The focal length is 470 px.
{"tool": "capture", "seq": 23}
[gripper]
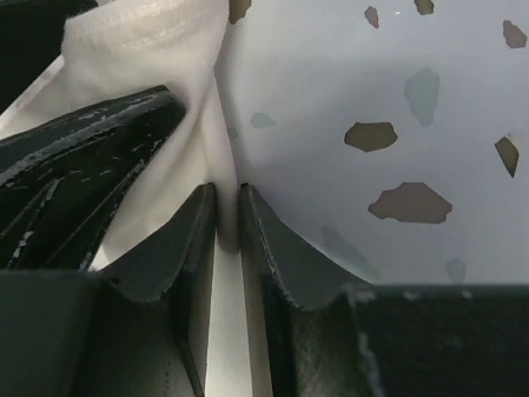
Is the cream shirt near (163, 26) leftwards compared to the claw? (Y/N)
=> Y.
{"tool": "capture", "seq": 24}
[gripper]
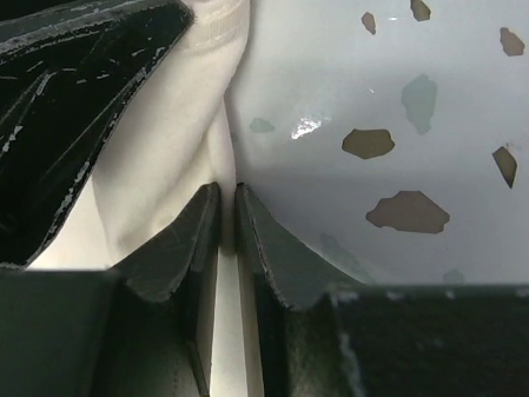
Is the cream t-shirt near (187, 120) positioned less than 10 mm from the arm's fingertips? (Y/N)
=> N.
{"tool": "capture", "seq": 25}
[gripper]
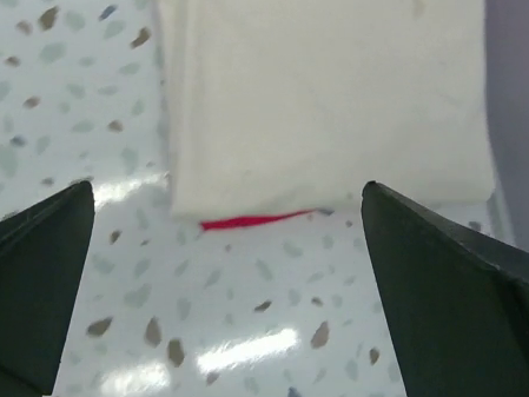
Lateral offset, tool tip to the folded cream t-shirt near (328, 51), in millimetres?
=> right 76
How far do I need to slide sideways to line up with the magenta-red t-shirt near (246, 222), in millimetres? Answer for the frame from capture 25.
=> right 14
